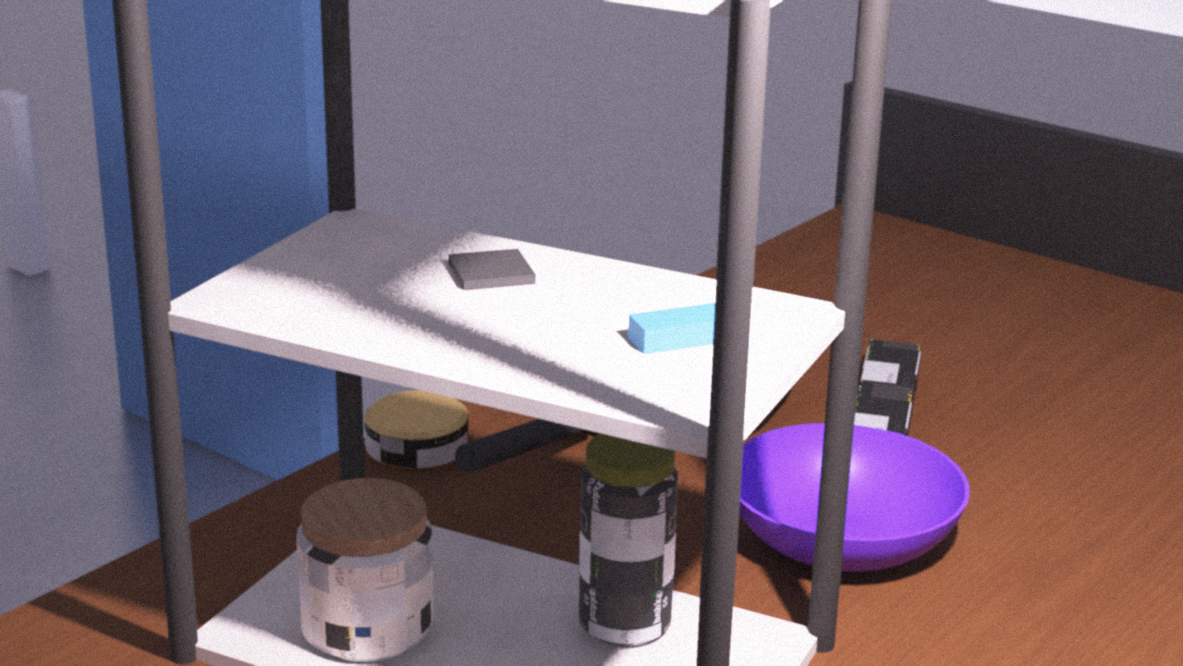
* **the spot at [48, 180] behind the box seen at [888, 386] (depth):** 8.8 ft
* **farther item, the spot at [638, 590] vs the bowl seen at [878, 497]:** the bowl seen at [878, 497]
* **measured depth of the jar seen at [365, 569]:** 3.8 ft
* **true distance the jar seen at [365, 569] to the bowl seen at [878, 497]:** 1.5 ft
* **the spot at [282, 573] depth (from camera):** 4.3 ft
